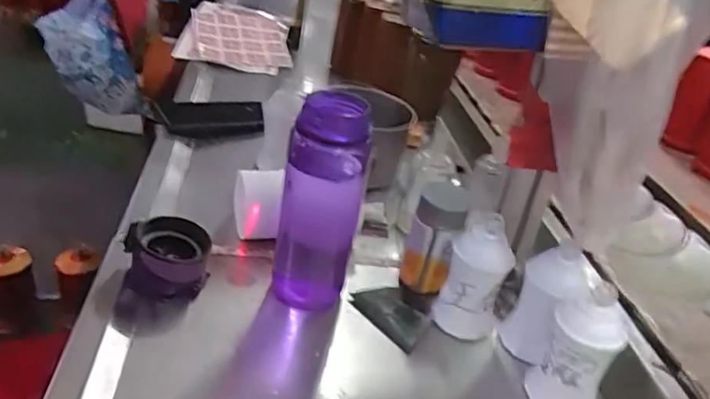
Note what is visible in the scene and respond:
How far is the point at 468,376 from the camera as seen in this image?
1.722 ft

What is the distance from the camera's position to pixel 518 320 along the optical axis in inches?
21.09

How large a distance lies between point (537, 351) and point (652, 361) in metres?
0.095

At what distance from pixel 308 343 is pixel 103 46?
107.6 cm

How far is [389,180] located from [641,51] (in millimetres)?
395

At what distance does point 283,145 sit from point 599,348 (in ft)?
1.438

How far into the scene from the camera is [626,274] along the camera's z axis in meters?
0.607

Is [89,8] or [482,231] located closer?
[482,231]

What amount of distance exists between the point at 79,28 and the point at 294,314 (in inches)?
39.74

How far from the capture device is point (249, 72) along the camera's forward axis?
104.5cm

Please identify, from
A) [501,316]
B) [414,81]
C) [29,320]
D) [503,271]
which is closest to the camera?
[503,271]

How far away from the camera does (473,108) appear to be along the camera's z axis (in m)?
1.044

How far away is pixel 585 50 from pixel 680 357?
294 millimetres

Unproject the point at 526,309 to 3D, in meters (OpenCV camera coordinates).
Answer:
(0.157, 0.100, 0.522)

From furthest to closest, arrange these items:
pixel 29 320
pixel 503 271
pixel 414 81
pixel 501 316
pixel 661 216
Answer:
1. pixel 29 320
2. pixel 414 81
3. pixel 661 216
4. pixel 501 316
5. pixel 503 271

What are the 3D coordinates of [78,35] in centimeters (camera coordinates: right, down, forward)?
(-58.6, -34.8, 123.9)

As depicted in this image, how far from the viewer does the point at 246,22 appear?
114.5 centimetres

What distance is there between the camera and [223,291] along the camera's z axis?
0.547 m

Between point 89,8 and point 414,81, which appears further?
point 89,8

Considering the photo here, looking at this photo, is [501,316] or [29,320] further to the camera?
[29,320]

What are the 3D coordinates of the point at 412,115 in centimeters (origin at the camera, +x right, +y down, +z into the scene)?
(7.9, -11.4, 77.9)

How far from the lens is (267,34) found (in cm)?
111.9

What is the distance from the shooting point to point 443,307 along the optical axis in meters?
0.546
